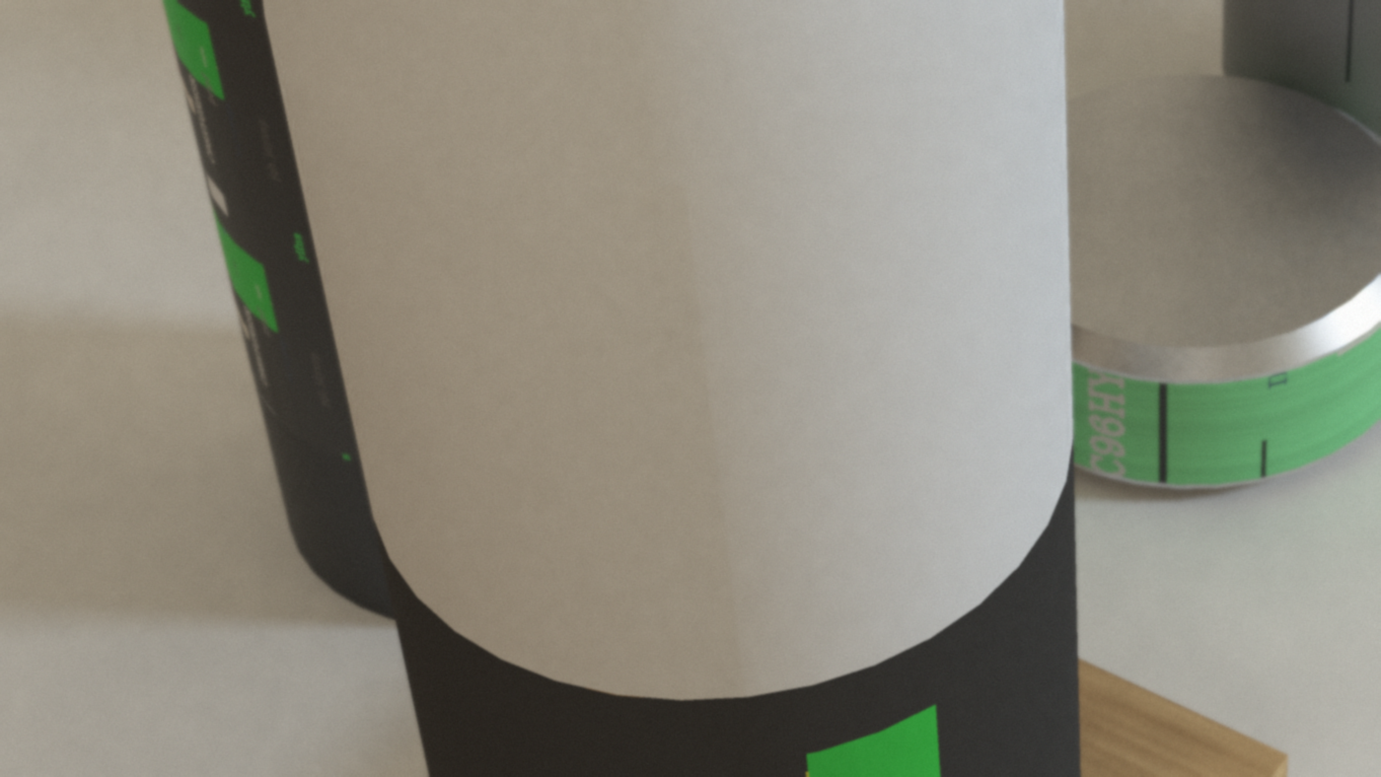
[request] hey which is further back, the can near column 1220, row 280 or point column 772, row 39
[reply] the can near column 1220, row 280
[request] How far apart are the can near column 1220, row 280 and point column 1068, row 730 in real space, point to point, in millimeters? Roughly is fine.
[reply] 190 mm
[request] How far off is point column 876, row 302 from whoever took this picture, in millimeters? Roughly is fine.
[reply] 372 mm
[request] Estimate the true distance between point column 876, row 302 and point column 822, row 118. Answer in millimeters. Roughly is fine.
[reply] 26 mm
[request] I'm trying to tell which is farther from the camera, point column 851, row 542 or point column 1068, row 730.
[reply] point column 1068, row 730
